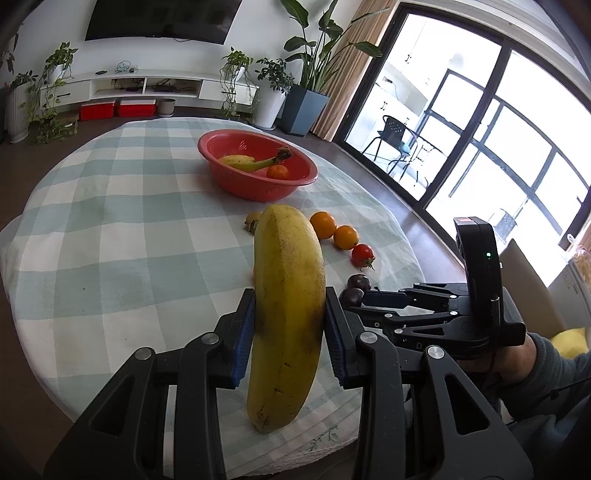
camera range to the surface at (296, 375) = 0.089 meters.
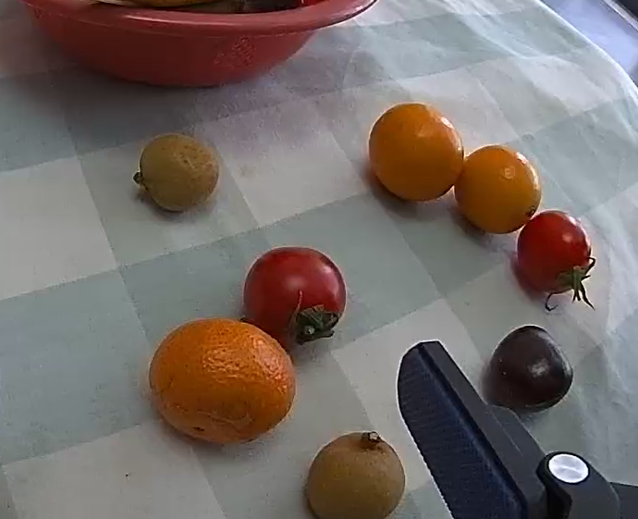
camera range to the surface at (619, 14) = 1.811 meters.
